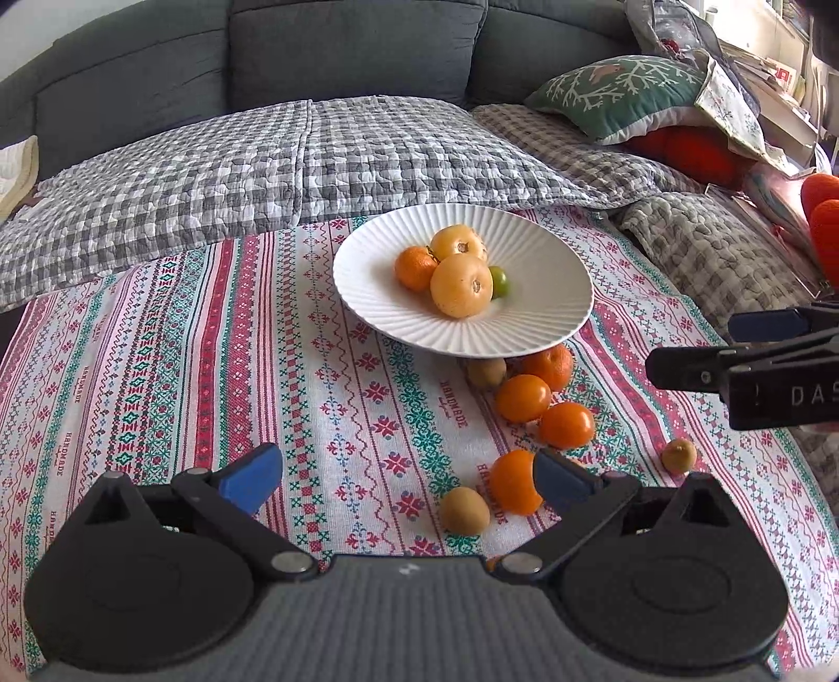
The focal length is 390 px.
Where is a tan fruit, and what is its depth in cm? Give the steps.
Location: (461, 280)
Edge pixels: (461, 253), (461, 318)
Span in pixels = 318 - 253 = 65 px
Physical span: about 5.0 cm
Distance = focal length * physical span / span in pixels = 390 * 5.0 / 65 = 30.0 cm
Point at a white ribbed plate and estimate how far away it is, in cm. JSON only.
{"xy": [549, 301], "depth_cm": 30.5}
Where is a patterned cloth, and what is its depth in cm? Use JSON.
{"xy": [167, 365], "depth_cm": 27.9}
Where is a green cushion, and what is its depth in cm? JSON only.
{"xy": [616, 100], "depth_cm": 45.5}
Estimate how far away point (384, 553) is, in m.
0.19
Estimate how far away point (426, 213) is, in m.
0.38
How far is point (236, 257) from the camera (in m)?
0.38
